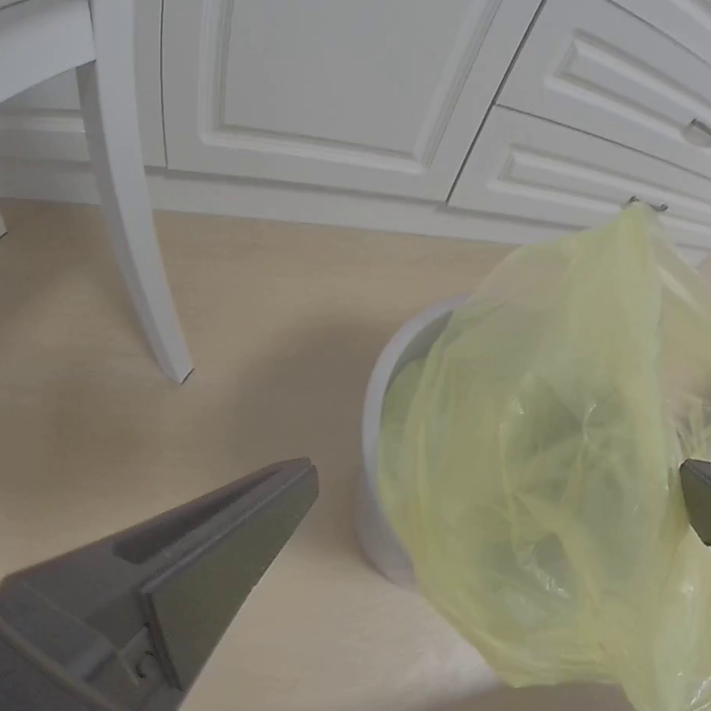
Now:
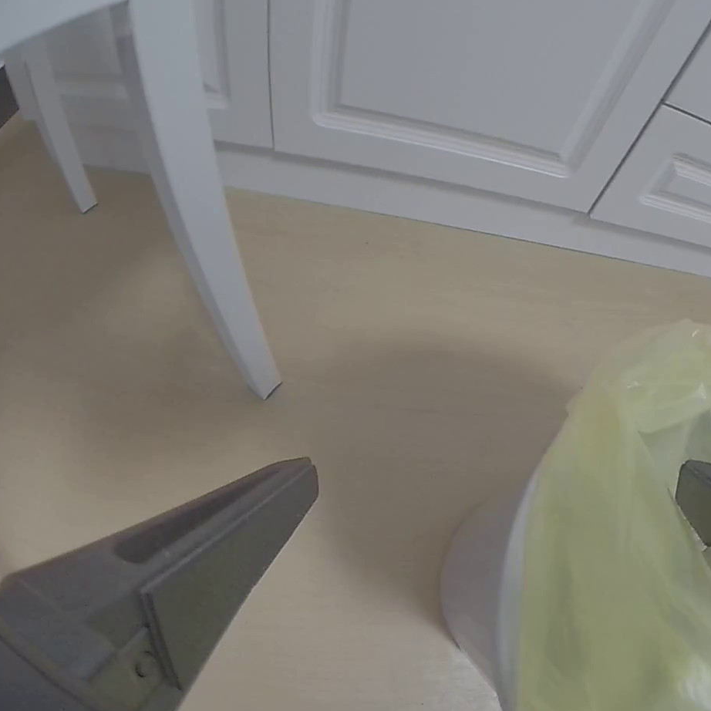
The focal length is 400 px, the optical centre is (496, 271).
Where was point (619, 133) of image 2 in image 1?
[461, 131]
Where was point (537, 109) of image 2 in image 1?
[390, 118]
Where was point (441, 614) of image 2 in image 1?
[357, 548]
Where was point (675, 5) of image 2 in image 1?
[494, 24]
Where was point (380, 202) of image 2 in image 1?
[264, 209]
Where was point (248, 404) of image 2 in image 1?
[166, 391]
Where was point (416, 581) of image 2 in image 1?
[331, 521]
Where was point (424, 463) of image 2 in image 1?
[324, 421]
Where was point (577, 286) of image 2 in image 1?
[445, 267]
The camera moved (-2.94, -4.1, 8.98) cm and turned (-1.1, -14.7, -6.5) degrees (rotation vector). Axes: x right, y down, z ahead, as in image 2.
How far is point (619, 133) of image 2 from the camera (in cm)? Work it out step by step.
Match in image 1: (461, 131)
Lens distortion: too large to triangulate
Depth by eye ≈ 42.5 cm
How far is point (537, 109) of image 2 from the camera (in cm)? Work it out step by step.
Match in image 1: (390, 118)
Lens distortion: too large to triangulate
Depth by eye ≈ 40.1 cm
